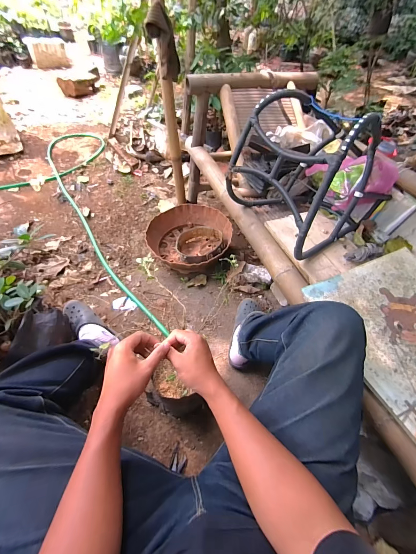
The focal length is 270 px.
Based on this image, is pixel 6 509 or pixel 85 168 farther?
pixel 85 168

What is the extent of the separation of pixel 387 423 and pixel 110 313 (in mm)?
901

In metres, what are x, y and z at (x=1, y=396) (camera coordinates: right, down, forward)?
(-0.358, 0.208, 0.470)

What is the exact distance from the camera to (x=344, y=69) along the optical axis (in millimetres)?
1989

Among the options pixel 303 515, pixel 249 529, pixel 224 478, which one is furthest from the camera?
pixel 224 478

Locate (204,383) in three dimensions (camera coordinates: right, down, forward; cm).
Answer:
(-0.6, 18.3, 46.7)

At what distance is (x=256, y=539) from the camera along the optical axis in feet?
1.193

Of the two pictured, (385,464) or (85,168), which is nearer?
(385,464)

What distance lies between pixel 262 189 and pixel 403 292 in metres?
0.553

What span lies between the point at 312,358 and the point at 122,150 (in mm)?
2028

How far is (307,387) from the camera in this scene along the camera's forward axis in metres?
0.443

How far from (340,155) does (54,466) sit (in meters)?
0.759

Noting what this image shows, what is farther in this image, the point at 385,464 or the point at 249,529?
the point at 385,464

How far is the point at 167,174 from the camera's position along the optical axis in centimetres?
176.0

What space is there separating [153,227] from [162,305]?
0.399 metres

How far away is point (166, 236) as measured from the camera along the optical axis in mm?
1328

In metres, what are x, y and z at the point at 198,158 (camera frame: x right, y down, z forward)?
(-0.043, -0.528, 1.208)

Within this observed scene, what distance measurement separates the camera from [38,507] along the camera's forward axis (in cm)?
38.9

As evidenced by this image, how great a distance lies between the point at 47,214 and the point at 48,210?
1.82 inches

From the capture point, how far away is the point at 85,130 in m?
2.383

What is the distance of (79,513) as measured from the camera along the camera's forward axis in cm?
34.7

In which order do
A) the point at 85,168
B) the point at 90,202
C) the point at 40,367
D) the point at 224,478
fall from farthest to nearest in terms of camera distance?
the point at 85,168 > the point at 90,202 > the point at 40,367 > the point at 224,478

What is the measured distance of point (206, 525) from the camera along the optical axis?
364 millimetres
